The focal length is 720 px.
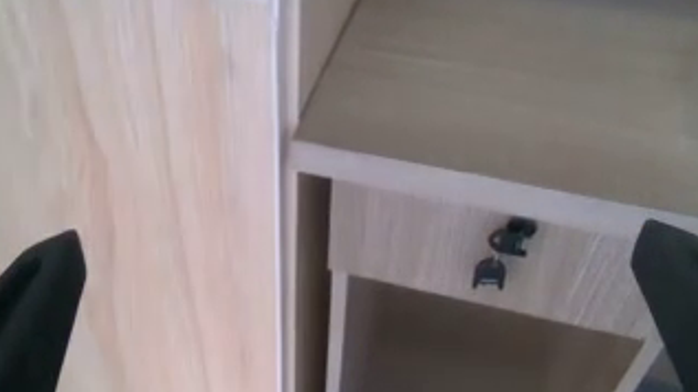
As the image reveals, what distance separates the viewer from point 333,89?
0.575 metres

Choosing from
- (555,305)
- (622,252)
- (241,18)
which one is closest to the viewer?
(241,18)

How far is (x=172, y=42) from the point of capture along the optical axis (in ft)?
1.637

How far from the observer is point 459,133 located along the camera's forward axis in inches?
21.49

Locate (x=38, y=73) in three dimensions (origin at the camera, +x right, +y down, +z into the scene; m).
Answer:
(-0.232, -0.090, 0.540)

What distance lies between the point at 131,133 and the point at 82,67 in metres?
0.060

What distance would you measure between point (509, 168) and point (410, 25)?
18.8 centimetres

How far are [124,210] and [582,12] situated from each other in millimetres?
434

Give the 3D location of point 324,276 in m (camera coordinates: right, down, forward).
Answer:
(-0.024, 0.083, 0.719)

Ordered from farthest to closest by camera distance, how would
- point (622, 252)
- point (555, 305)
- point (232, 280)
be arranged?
point (232, 280)
point (555, 305)
point (622, 252)

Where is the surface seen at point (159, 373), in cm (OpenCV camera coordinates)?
(-20.8, 19.7, 77.1)

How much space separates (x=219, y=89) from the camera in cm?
51.6

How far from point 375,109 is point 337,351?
27.5 centimetres

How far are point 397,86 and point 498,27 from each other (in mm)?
127

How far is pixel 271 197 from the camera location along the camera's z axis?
22.38 inches

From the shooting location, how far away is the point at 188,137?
1.803 ft

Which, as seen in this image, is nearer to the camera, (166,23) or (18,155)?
(166,23)

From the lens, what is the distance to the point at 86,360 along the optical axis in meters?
0.789

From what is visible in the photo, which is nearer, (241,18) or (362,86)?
(241,18)

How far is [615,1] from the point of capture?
0.693 metres

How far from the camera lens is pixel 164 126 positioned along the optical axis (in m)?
0.546

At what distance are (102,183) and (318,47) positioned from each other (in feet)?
0.697

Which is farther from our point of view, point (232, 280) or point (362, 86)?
point (232, 280)
